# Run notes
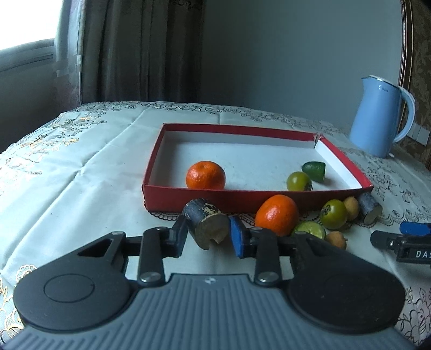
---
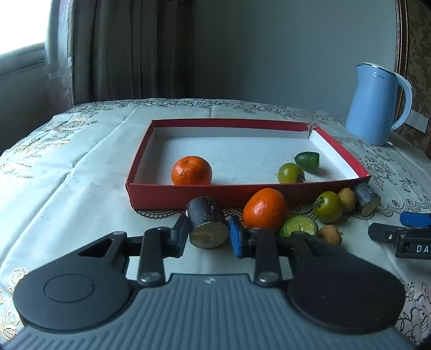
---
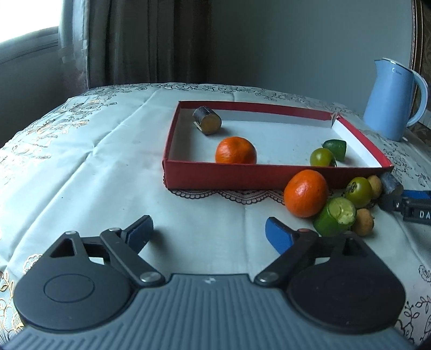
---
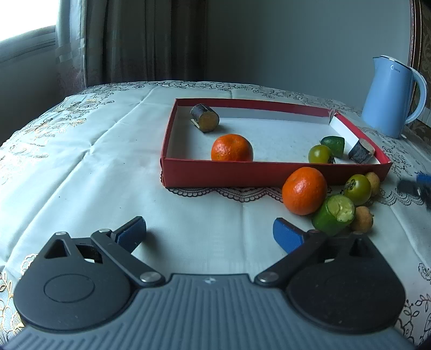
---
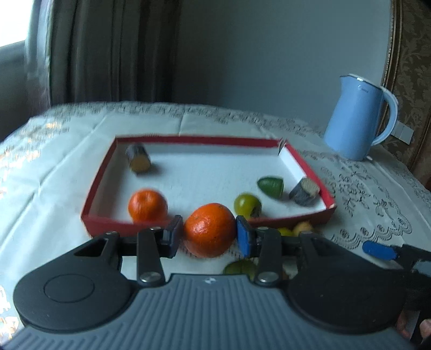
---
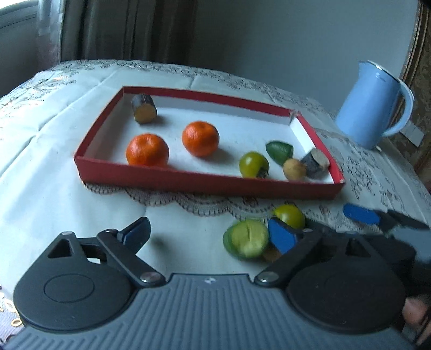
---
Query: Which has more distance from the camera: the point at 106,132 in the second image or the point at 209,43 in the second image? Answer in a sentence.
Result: The point at 209,43 in the second image is the more distant one.
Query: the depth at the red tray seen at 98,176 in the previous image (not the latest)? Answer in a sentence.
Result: It's about 22.8 cm away.
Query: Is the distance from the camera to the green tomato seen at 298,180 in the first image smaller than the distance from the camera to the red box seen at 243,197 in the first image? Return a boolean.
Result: false
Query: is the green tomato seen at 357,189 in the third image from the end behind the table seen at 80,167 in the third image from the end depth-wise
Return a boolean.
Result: false
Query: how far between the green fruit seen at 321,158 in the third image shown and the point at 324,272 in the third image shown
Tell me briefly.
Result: 19.0 cm
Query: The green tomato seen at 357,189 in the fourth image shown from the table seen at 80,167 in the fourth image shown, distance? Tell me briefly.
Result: Best guess: 31.8 cm.
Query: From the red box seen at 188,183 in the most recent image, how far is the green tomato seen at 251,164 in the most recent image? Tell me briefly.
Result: Straight line: 7.2 cm.
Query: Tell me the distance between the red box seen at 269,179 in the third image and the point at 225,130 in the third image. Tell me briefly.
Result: About 14.3 cm apart.
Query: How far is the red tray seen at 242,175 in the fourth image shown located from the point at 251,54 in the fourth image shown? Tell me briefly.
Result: 112.8 cm
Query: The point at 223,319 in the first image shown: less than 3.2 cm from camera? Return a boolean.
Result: false
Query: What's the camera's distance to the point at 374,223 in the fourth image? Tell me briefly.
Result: About 16.1 cm.
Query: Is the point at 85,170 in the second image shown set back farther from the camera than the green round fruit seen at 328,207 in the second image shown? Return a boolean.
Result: true
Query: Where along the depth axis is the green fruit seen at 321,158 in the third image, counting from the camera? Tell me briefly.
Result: Close to 21.3 cm.
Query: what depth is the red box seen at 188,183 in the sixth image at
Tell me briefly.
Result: Roughly 18.5 cm.
